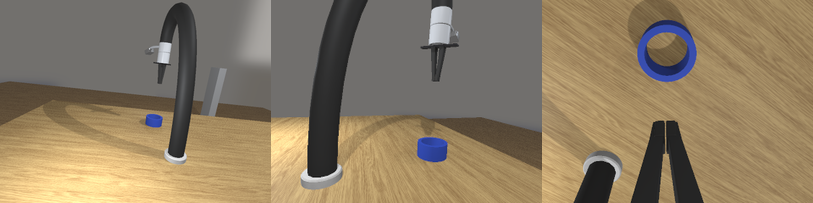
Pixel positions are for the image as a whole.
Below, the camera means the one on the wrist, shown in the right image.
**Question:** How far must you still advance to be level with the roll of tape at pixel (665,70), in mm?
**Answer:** About 228 millimeters

